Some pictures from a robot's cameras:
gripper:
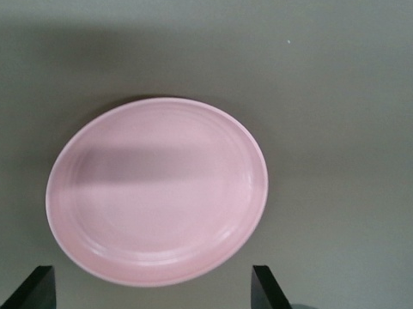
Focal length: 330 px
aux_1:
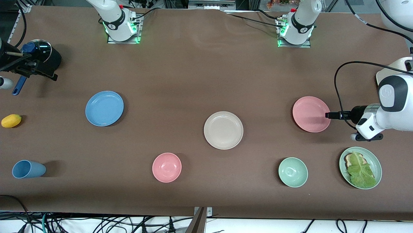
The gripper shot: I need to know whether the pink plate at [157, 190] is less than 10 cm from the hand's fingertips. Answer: no
